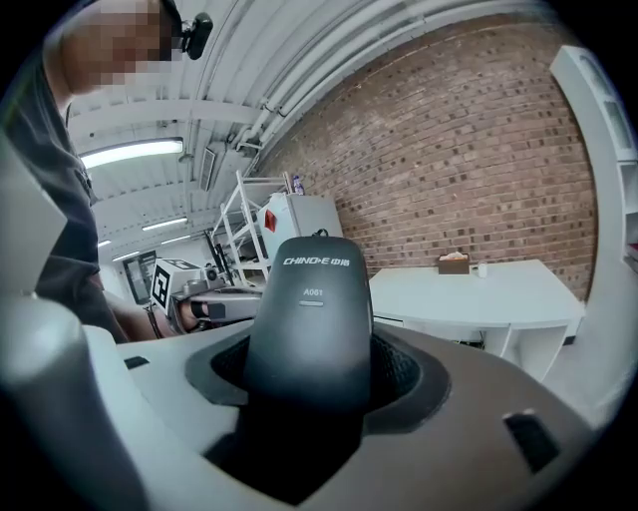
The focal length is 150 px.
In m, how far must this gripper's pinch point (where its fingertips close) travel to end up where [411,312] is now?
0.717

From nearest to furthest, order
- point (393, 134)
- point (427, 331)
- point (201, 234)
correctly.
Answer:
1. point (427, 331)
2. point (393, 134)
3. point (201, 234)

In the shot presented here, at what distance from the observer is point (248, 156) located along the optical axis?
6.370ft

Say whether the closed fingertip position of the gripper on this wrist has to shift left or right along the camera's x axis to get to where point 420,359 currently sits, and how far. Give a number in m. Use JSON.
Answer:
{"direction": "right", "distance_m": 0.055}

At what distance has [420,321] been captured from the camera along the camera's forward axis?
0.556m

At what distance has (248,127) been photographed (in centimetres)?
144.1

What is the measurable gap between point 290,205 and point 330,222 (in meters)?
0.421

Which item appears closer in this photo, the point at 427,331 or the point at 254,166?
the point at 427,331

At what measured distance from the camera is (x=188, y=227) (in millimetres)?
4017

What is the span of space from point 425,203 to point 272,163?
2029mm

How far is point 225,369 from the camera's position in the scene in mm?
59

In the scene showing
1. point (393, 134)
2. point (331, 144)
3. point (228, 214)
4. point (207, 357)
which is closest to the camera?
point (207, 357)

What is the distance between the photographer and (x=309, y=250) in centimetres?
10.1

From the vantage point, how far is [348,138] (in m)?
1.148

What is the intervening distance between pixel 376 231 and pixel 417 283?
572 mm

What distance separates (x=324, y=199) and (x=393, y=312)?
3.391 ft

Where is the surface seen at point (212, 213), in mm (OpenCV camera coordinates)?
(-3483, -1254, 4372)

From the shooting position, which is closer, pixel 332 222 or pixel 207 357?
pixel 207 357

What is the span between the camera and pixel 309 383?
0.063 m

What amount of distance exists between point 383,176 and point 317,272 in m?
1.257

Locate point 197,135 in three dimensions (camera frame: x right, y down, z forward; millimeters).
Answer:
(-1631, -1581, 1422)

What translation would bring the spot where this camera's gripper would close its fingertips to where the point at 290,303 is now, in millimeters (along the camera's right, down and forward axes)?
(-9, -21, -20)

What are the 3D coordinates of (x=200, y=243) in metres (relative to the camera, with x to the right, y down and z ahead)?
(-3.862, -0.250, 4.277)

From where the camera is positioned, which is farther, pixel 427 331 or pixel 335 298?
pixel 427 331

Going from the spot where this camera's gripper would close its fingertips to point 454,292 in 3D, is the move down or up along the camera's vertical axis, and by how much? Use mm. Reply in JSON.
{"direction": "down", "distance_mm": 167}

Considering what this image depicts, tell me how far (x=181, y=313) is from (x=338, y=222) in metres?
1.343

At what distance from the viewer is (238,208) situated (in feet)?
6.590
